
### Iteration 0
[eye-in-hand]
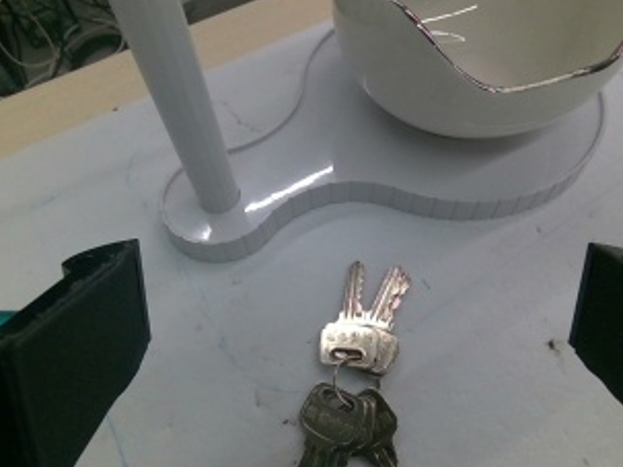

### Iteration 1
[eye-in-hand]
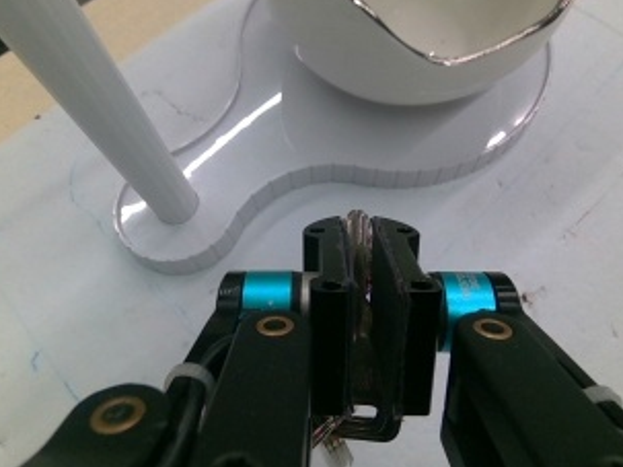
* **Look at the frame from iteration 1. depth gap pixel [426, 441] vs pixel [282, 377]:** 11.8 cm

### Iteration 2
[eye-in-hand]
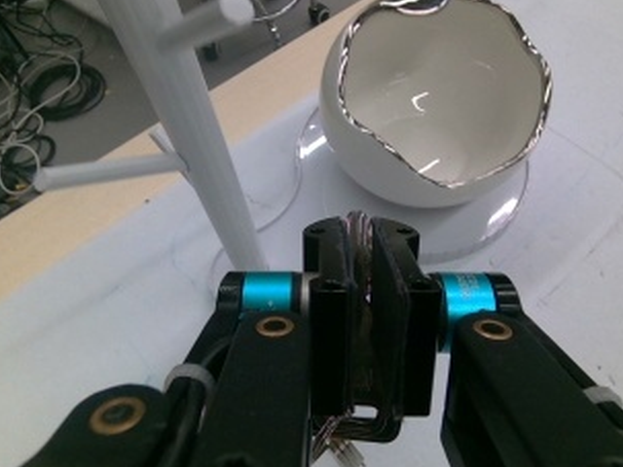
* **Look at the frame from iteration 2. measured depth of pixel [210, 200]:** 20.2 cm
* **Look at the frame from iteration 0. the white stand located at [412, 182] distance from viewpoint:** 21.9 cm

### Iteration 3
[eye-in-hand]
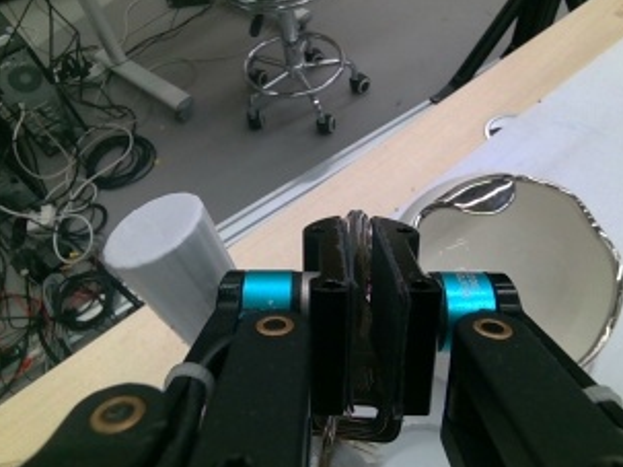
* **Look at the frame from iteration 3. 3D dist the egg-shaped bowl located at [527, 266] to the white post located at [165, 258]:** 28.5 cm
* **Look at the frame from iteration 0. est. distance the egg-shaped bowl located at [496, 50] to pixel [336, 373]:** 19.7 cm
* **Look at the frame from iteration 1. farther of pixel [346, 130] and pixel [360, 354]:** Pixel [346, 130]
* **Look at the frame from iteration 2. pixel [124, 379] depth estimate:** 27.3 cm
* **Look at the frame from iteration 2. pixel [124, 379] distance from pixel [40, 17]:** 174.7 cm
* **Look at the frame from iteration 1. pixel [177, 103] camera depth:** 24.6 cm
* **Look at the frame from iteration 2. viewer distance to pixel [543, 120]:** 25.6 cm
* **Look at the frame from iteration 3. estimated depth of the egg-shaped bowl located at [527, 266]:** 30.2 cm
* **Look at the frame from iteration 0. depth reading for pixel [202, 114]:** 16.9 cm
